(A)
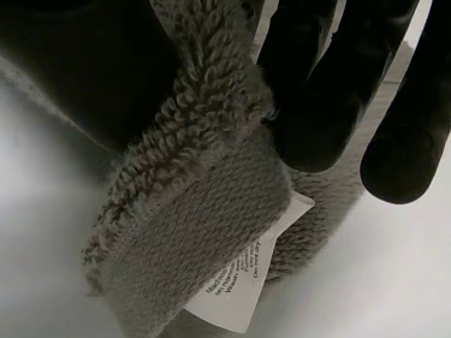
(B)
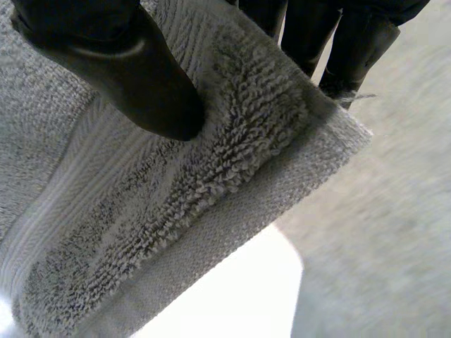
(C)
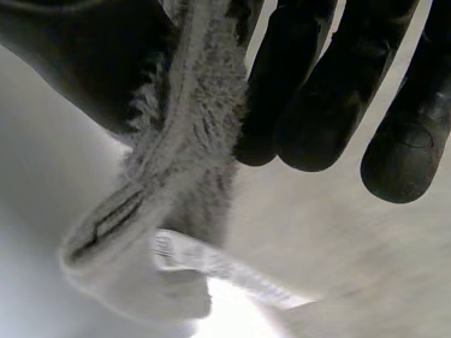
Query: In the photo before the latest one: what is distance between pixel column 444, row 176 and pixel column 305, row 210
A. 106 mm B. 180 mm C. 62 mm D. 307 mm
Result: D. 307 mm
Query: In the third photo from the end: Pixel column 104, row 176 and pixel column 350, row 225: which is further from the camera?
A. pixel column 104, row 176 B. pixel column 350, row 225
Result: B. pixel column 350, row 225
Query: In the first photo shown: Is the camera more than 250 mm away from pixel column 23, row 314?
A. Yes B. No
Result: B. No
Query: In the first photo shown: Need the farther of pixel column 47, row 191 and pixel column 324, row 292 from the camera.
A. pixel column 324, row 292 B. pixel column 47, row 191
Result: A. pixel column 324, row 292
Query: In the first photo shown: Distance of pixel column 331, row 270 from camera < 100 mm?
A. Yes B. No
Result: B. No
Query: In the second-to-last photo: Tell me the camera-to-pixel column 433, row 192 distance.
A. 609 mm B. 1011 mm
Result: A. 609 mm
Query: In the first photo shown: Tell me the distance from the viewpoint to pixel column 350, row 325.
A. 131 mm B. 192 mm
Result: B. 192 mm
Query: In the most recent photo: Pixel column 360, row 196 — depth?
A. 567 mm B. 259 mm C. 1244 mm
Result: A. 567 mm
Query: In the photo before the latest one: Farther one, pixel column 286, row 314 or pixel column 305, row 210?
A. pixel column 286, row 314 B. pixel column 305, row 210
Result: B. pixel column 305, row 210
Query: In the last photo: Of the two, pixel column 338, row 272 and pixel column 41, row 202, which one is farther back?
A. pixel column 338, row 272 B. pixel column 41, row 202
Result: A. pixel column 338, row 272
